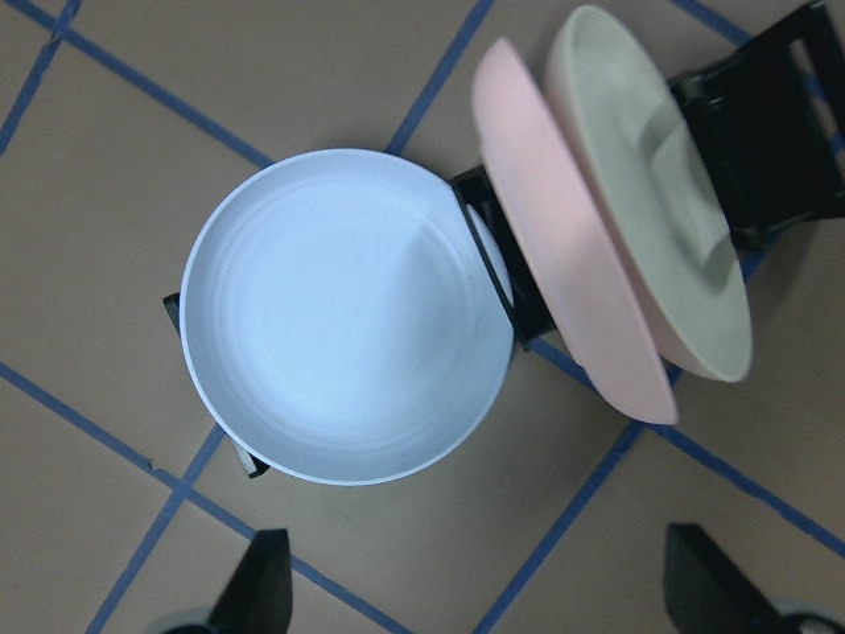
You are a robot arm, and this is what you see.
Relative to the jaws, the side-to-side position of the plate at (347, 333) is 0.066 meters to the left.
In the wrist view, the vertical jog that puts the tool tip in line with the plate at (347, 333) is 0.020 meters up.
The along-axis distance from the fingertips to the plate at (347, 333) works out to 0.248 meters.
